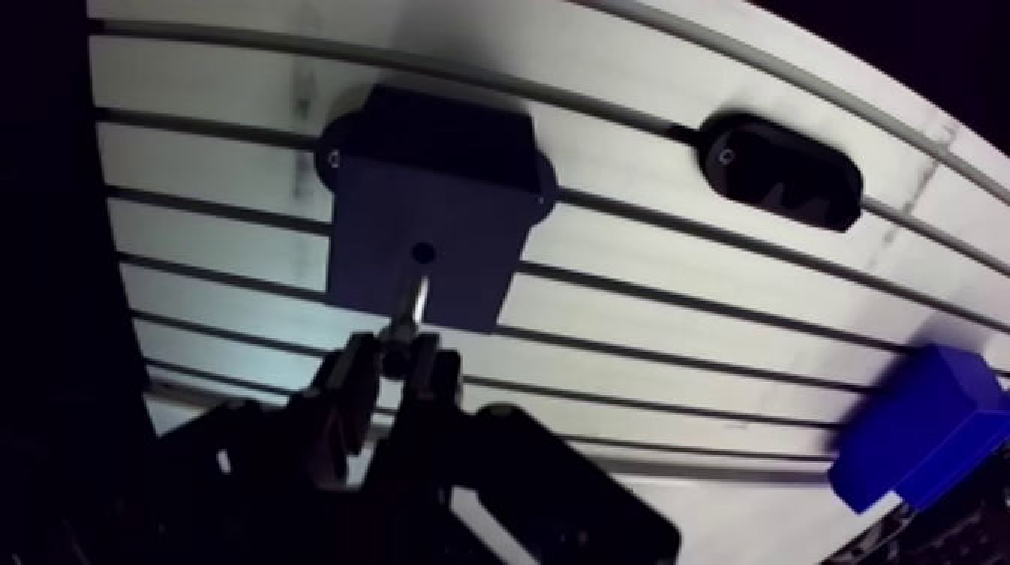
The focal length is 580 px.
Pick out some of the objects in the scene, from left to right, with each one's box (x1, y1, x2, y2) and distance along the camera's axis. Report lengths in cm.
- black plastic mount: [314, 86, 558, 332]; 20.4 cm
- blue box: [828, 346, 1010, 512]; 34.4 cm

